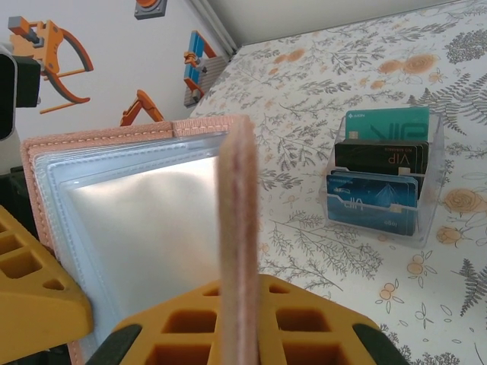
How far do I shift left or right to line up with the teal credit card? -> right: 6.3 inches
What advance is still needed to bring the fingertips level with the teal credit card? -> ~9.2 inches
